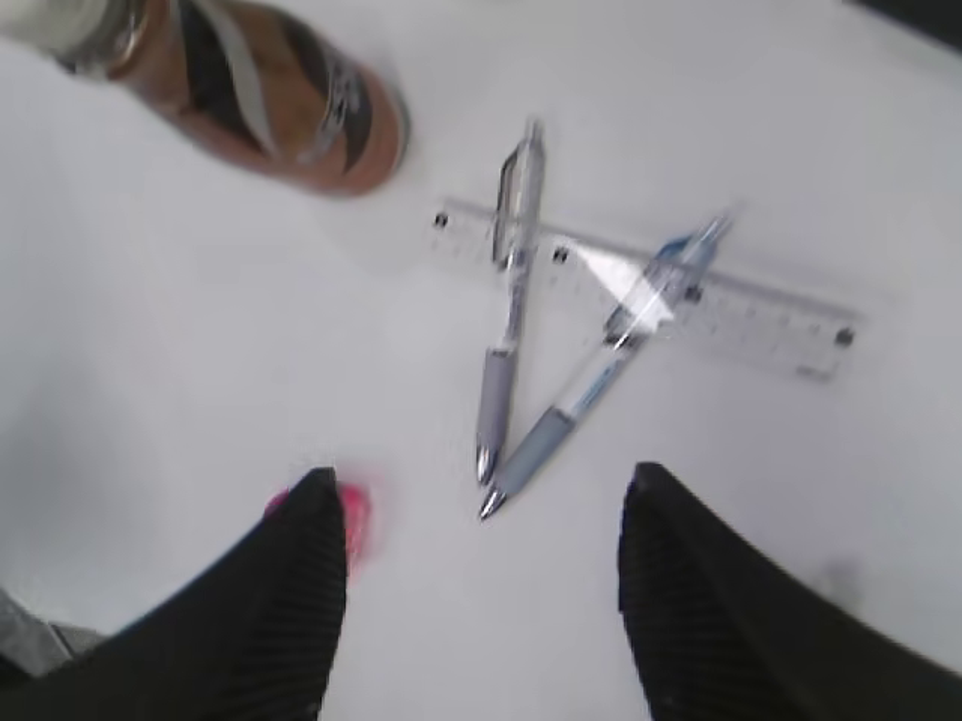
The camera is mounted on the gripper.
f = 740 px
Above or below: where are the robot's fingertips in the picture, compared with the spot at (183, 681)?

above

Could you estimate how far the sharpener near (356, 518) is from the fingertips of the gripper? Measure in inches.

7.7 in

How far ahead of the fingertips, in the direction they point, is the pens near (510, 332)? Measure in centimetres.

15.8 cm

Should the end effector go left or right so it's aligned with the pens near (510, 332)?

right

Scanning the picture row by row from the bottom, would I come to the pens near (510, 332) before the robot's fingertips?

no

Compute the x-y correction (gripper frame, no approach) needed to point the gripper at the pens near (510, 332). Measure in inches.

right 0.6 in, down 1.7 in

